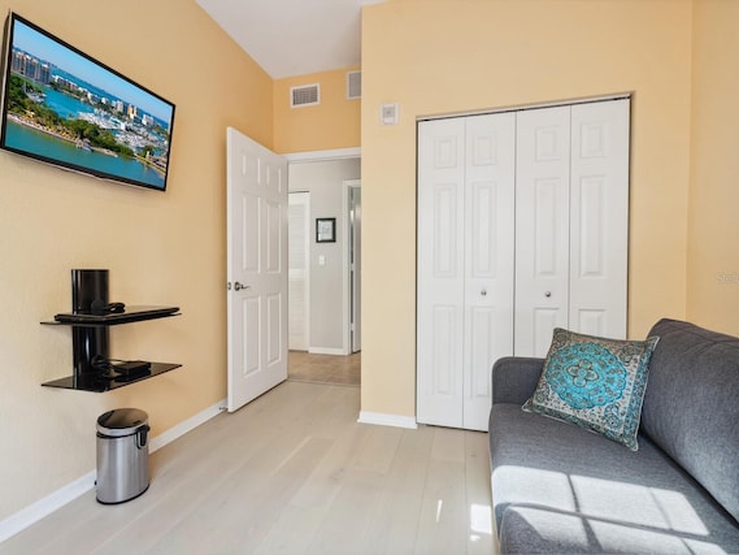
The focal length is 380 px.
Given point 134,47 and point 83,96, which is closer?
point 83,96

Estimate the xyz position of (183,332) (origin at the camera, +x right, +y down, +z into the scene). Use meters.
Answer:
(-1.22, 0.36, 2.40)

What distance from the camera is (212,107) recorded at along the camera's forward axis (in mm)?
2647

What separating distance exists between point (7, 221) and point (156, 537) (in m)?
1.39

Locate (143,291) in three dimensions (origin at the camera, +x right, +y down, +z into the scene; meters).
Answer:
(-1.28, 0.08, 2.07)

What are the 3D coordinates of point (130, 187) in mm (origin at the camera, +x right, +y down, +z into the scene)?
(-1301, -488, 1982)

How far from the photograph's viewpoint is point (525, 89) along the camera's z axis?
2.31 meters

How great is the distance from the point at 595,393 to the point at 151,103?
8.20 ft

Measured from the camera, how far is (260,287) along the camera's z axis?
2.98 meters

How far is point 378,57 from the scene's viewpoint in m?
2.54

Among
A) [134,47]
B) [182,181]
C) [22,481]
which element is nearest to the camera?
[22,481]

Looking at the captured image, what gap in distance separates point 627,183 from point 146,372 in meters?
2.78

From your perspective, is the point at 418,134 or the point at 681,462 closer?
the point at 681,462

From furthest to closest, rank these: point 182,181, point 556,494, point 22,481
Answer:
1. point 182,181
2. point 22,481
3. point 556,494

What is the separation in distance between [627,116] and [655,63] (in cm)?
29

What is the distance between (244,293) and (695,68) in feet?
9.94

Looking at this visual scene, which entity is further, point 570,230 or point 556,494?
point 570,230

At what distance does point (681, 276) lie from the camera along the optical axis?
2170mm

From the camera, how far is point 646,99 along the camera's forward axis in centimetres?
219

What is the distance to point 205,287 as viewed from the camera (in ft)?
8.60

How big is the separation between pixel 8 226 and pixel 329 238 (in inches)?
131

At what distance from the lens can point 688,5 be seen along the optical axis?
212cm

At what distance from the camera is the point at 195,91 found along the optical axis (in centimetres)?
248
